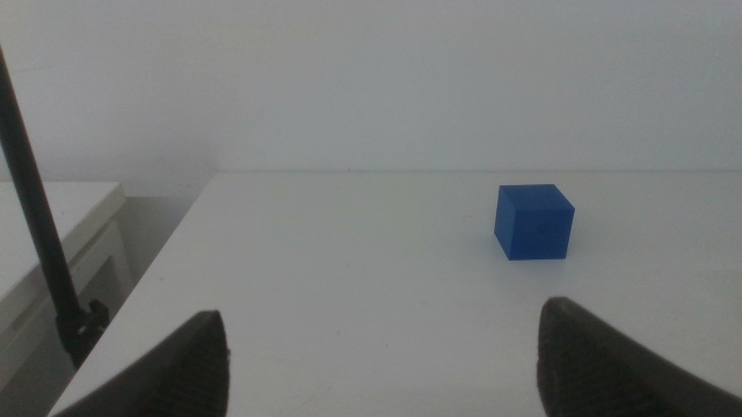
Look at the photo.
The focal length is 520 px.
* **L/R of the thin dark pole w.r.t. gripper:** Left.
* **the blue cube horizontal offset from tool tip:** Right 0.135 m.
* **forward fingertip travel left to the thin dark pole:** 0.296 m.
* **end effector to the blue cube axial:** 0.312 m.
